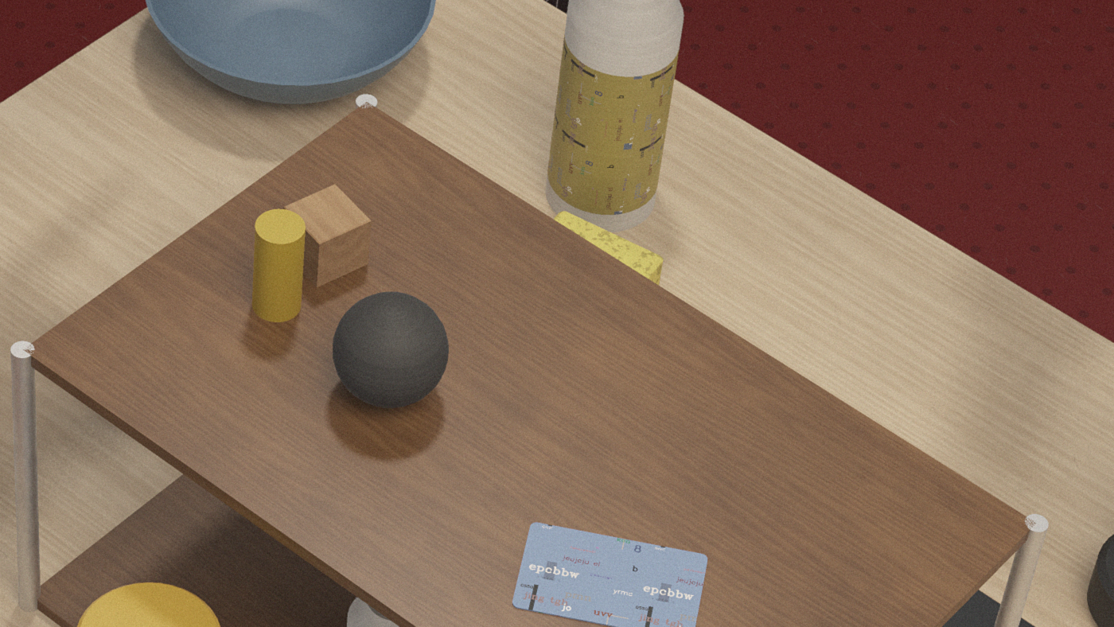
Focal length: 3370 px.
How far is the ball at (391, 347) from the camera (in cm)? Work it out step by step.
Physical size ≈ 5.6 cm
Endpoints: (349, 390), (431, 308)
Size in pixels = sqrt((431 - 349)^2 + (390 - 308)^2) = 116 px
Depth = focal length * physical size / size in pixels = 3370 * 5.6 / 116 = 162.7 cm
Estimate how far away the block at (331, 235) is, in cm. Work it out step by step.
Physical size ≈ 4.4 cm
Endpoints: (313, 193), (348, 272)
Size in pixels = sqrt((348 - 313)^2 + (272 - 193)^2) = 86 px
Depth = focal length * physical size / size in pixels = 3370 * 4.4 / 86 = 172.4 cm
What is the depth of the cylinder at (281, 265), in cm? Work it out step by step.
Physical size ≈ 2.4 cm
Endpoints: (254, 264), (302, 266)
Size in pixels = sqrt((302 - 254)^2 + (266 - 264)^2) = 48 px
Depth = focal length * physical size / size in pixels = 3370 * 2.4 / 48 = 168.5 cm
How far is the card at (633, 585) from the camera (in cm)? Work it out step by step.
Physical size ≈ 8.5 cm
Endpoints: (521, 564), (699, 598)
Size in pixels = sqrt((699 - 521)^2 + (598 - 564)^2) = 181 px
Depth = focal length * physical size / size in pixels = 3370 * 8.5 / 181 = 158.3 cm
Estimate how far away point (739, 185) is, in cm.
208.0
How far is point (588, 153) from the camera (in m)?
1.997
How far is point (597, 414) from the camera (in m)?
1.665
